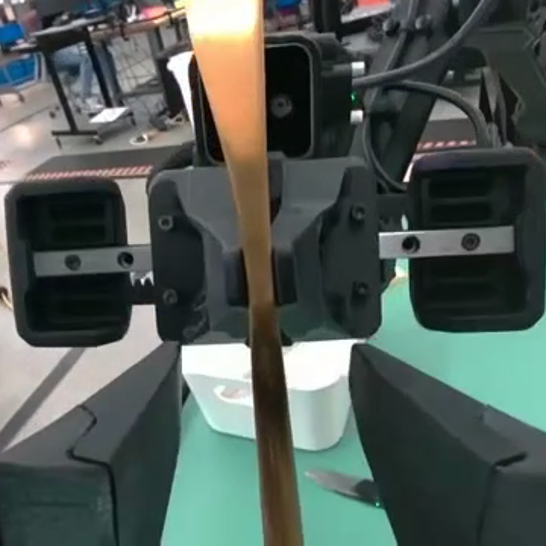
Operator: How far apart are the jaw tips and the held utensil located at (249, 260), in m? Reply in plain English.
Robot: 0.026 m.
